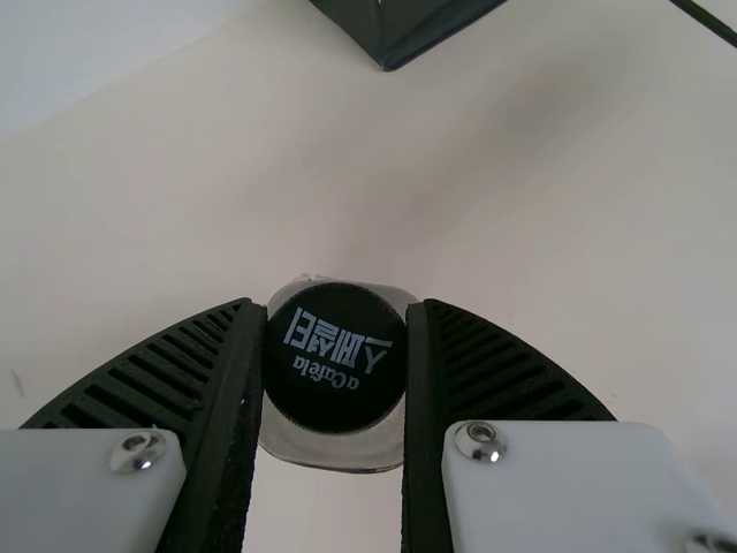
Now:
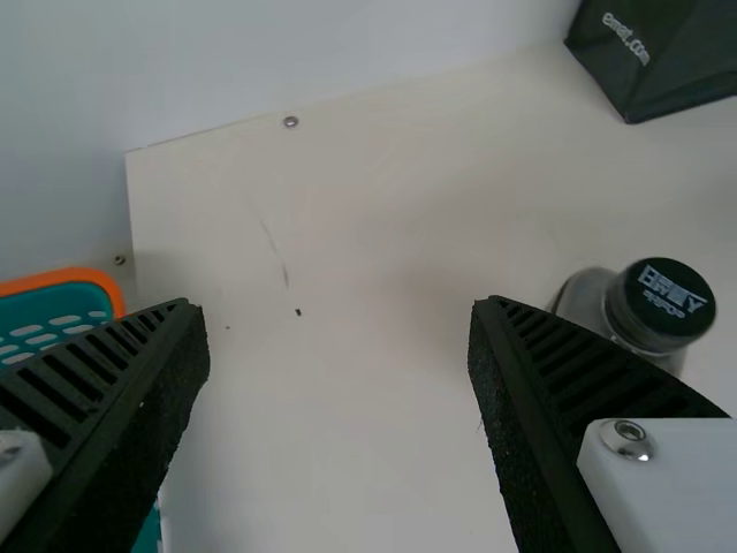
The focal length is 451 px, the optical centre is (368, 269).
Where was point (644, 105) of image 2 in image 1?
[396, 48]
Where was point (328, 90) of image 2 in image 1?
[15, 117]
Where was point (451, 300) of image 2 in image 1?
hidden
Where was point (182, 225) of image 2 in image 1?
out of view
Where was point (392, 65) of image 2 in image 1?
[90, 65]
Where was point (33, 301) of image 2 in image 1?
out of view
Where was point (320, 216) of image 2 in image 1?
[45, 288]
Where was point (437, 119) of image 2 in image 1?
[170, 120]
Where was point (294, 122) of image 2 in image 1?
out of view
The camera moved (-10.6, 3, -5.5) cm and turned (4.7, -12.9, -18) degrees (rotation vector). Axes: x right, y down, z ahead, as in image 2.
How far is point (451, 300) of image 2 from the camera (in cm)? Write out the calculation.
Same point in image 1: hidden, so can't triangulate
Depth ≈ 37.1 cm
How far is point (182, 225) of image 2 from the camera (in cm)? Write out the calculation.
Same point in image 1: out of view, so can't triangulate
Depth ≈ 41.3 cm
